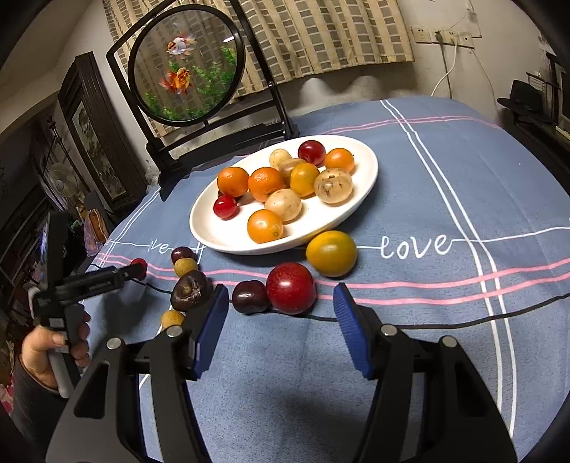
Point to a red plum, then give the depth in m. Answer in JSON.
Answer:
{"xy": [291, 287], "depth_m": 0.151}

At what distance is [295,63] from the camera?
30.01 inches

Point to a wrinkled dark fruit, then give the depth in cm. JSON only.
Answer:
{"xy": [191, 289], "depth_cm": 20.1}

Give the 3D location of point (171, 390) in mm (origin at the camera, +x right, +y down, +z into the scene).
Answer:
(-32, 46, 45)

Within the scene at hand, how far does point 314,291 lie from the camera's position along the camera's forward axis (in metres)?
0.158

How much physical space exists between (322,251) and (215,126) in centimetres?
40.1

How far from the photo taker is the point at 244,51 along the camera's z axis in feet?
1.008

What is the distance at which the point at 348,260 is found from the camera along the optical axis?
16.4 cm

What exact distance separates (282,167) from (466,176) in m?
0.240

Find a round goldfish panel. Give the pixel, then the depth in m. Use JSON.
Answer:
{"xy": [185, 64], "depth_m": 0.326}

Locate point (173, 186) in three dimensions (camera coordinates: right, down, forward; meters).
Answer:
(-0.290, -0.124, 0.523)

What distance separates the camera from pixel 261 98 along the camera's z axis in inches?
36.35

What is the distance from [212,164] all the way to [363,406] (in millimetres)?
565

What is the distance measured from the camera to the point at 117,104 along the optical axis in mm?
1040

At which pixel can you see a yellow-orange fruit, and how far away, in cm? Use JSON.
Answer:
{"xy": [331, 253], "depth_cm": 16.5}

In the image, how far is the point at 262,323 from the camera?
0.171m

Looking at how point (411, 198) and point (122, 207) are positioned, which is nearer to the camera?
point (411, 198)

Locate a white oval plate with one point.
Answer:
(367,167)

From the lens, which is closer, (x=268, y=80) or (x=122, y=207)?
(x=268, y=80)

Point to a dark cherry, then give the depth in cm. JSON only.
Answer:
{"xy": [249, 296], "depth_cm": 17.1}

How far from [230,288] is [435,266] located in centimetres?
18.9

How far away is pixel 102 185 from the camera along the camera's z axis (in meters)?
1.366

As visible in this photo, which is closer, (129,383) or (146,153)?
(129,383)
